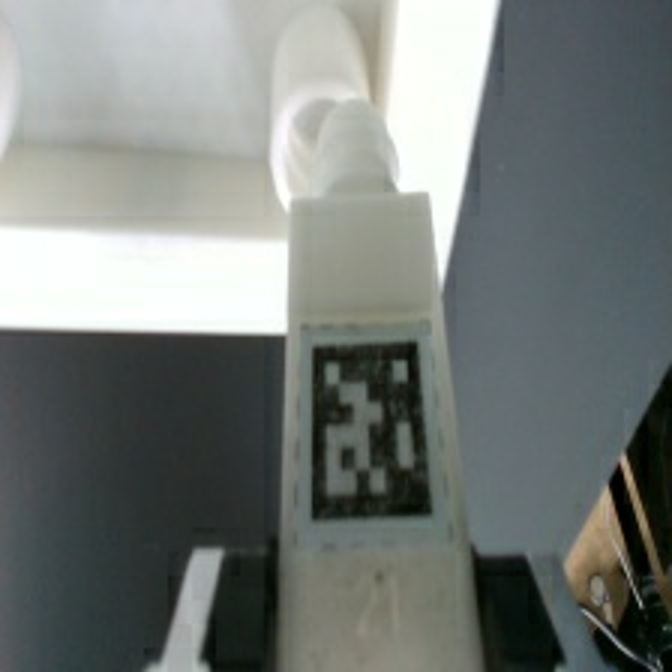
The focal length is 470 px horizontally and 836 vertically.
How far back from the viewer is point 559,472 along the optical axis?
289mm

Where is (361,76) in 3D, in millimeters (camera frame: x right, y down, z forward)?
(6, -44, 146)

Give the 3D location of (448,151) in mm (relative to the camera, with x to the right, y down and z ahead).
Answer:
(34, -32, 148)

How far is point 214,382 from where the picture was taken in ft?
0.759

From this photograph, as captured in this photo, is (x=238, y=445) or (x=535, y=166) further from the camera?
(x=238, y=445)

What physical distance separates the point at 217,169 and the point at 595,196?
15.4cm

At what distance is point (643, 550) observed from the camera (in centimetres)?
63.3

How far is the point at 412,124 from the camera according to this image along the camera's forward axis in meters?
0.143

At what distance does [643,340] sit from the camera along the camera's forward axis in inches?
9.55

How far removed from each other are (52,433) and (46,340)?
0.040 m

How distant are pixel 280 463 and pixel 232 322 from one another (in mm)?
103

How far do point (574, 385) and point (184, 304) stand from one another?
0.201 metres

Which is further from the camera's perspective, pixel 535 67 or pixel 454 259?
pixel 454 259

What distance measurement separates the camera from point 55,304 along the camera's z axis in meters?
0.161

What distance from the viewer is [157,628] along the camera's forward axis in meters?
0.338

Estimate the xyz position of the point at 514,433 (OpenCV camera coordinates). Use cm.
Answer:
(9.8, 3.3, 26.8)

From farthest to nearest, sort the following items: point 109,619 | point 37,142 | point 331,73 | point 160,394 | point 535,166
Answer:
point 109,619
point 160,394
point 535,166
point 37,142
point 331,73

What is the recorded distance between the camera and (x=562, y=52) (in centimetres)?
17.1

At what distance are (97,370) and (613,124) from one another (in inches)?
9.05

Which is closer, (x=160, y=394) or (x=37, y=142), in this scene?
(x=37, y=142)

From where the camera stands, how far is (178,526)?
0.283 metres

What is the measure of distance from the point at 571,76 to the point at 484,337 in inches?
3.16

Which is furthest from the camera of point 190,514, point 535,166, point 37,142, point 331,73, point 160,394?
point 190,514
